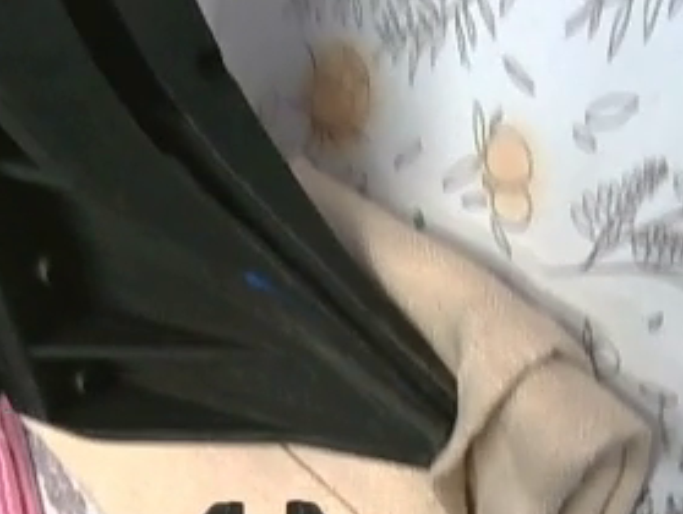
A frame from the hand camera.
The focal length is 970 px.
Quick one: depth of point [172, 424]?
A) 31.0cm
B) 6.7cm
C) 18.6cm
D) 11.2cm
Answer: C
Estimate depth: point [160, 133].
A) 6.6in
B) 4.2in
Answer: A
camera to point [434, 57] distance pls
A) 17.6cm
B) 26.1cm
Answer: A
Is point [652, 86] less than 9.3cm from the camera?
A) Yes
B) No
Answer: B
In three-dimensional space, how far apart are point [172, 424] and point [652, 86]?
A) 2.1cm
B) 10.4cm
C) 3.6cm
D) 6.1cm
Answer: B
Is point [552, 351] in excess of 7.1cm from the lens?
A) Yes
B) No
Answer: A
